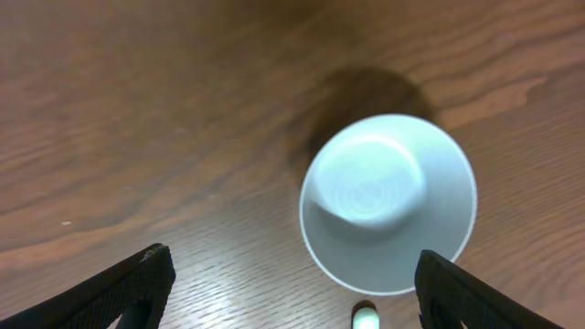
The white bowl at (388,193) within 7.3 cm of the fingers' ends?
Answer: No.
